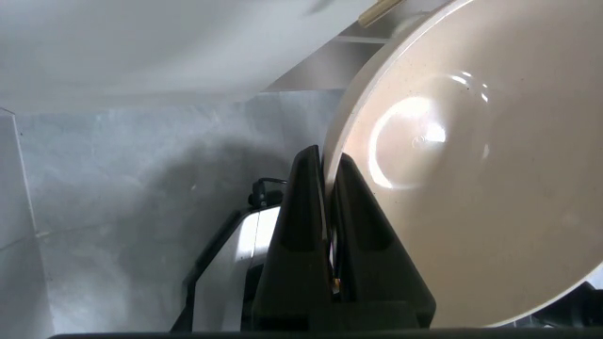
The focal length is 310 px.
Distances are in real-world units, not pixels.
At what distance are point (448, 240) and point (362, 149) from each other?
0.257ft

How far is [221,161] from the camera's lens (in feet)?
2.49

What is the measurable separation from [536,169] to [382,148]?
0.286ft

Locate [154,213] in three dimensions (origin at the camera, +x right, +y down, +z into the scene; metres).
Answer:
(-0.330, 0.089, 0.693)

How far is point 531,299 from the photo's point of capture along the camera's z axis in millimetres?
154

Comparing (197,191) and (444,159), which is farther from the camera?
(197,191)

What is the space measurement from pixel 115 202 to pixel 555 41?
2.432 ft

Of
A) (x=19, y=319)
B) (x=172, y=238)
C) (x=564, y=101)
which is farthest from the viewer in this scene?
(x=172, y=238)

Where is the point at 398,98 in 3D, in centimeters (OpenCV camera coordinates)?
(4.9, -3.8, 15.2)

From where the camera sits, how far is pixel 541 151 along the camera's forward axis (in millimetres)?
165

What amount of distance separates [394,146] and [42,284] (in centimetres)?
74.3

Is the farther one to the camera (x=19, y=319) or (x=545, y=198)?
(x=19, y=319)

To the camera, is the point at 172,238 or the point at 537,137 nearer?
the point at 537,137

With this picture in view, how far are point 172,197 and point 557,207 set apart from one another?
69.9cm

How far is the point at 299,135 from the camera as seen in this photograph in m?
0.86

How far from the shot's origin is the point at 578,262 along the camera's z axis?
150 mm

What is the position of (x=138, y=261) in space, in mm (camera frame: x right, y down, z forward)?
(-361, 196, 683)

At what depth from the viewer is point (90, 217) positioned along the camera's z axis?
63.6 centimetres

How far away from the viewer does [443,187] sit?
0.18 metres

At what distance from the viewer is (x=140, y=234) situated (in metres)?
0.68

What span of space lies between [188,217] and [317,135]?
41.0 centimetres

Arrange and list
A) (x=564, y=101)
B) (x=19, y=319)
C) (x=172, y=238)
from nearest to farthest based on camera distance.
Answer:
(x=564, y=101)
(x=19, y=319)
(x=172, y=238)

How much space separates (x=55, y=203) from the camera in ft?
2.00
